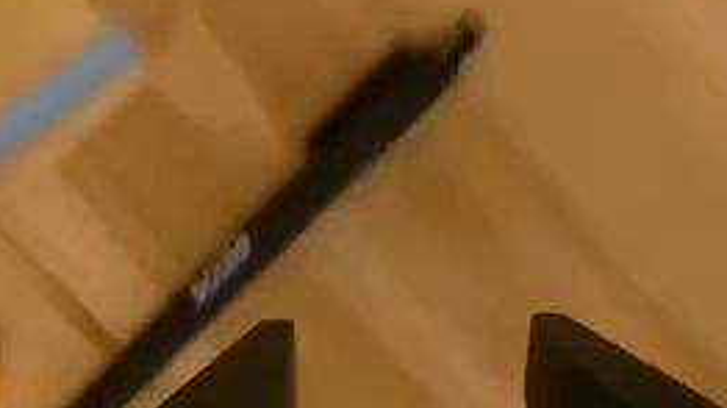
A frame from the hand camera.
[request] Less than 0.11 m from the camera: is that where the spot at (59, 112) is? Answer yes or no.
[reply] no
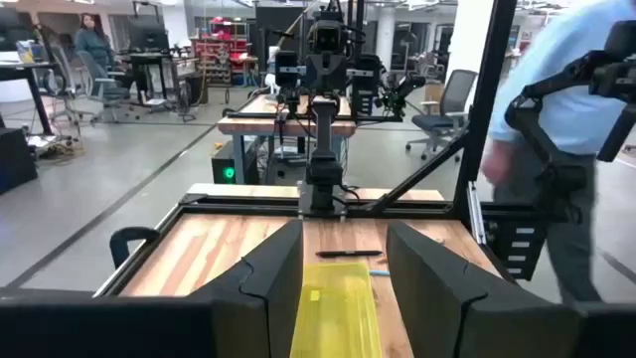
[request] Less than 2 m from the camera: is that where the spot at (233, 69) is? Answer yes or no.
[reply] no
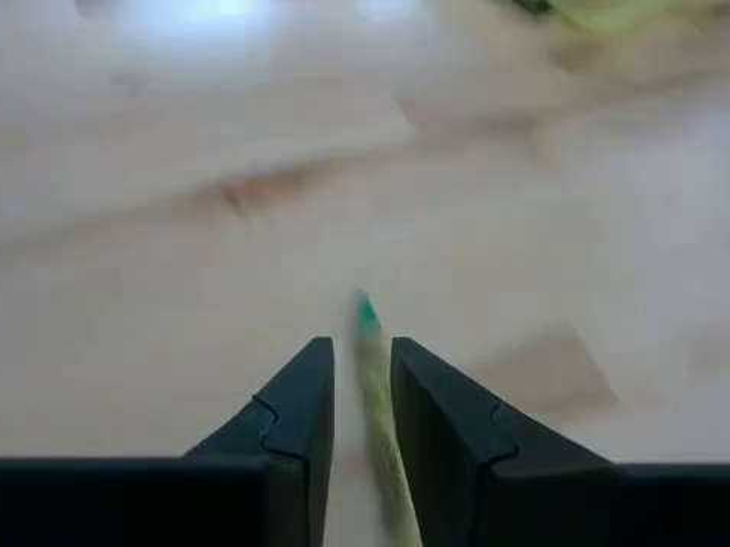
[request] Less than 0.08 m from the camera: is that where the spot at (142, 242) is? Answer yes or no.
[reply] no
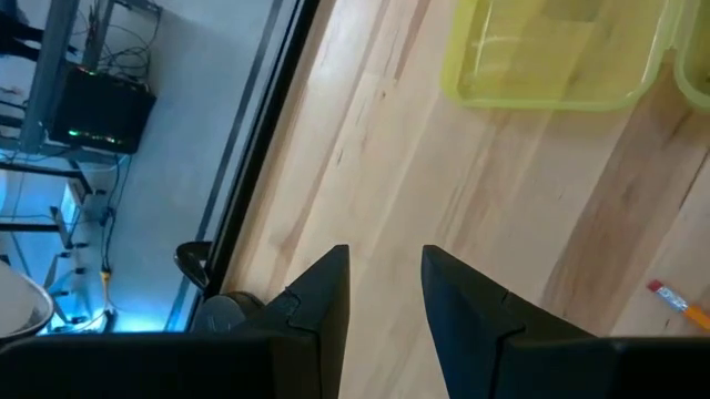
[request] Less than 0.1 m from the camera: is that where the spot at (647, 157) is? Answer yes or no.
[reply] no
